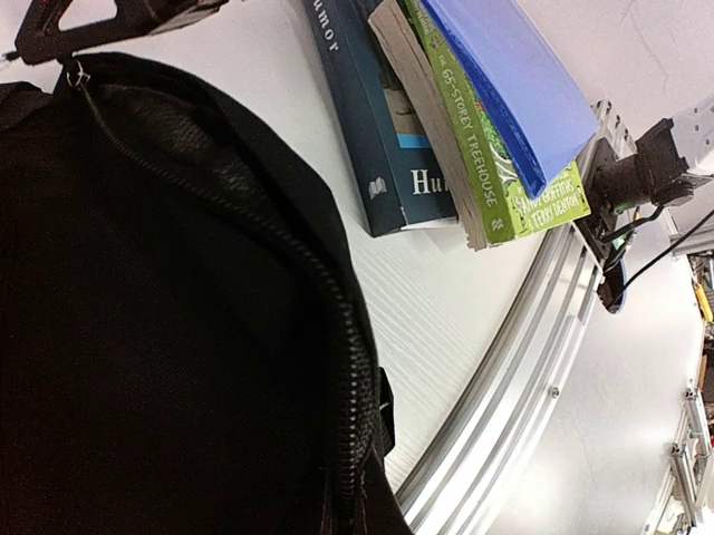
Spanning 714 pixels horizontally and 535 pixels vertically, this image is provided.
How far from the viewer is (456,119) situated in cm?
22.9

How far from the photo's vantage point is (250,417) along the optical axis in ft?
0.437

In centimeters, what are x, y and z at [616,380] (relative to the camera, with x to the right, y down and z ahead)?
(32.7, 14.6, 36.8)

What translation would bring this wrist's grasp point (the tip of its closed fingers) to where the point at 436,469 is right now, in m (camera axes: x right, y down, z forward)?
(0.064, 0.101, 0.150)

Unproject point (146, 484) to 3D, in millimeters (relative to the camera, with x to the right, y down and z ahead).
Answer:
(-87, 97, 129)

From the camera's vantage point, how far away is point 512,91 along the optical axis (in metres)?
0.215

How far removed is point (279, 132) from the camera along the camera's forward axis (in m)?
0.250

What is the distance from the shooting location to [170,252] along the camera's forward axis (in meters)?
0.143

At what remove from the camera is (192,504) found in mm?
129

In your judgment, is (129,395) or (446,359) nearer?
(129,395)

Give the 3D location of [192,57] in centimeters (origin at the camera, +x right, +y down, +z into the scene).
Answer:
(-11.2, -14.6, 23.1)

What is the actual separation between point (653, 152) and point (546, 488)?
1.202 ft

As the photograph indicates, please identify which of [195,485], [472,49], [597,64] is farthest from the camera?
[597,64]

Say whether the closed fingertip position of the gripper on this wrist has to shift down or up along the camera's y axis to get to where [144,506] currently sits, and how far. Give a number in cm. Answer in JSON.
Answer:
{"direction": "down", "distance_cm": 5.7}

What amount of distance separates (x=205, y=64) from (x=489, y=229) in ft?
0.742

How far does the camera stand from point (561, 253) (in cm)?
34.9

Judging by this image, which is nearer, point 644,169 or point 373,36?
point 373,36

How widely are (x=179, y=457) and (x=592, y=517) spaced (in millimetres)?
468

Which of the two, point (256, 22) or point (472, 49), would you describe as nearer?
point (472, 49)

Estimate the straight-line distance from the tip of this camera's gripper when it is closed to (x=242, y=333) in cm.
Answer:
6.5

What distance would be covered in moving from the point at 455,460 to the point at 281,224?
0.231m

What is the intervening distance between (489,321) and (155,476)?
0.265 m

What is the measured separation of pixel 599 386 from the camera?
13.69 inches

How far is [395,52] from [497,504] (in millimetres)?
367

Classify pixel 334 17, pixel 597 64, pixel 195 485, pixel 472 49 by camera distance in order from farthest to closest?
pixel 597 64, pixel 334 17, pixel 472 49, pixel 195 485

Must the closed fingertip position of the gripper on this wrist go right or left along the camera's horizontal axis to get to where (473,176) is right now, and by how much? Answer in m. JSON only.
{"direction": "right", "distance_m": 0.079}

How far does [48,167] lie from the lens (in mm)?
140
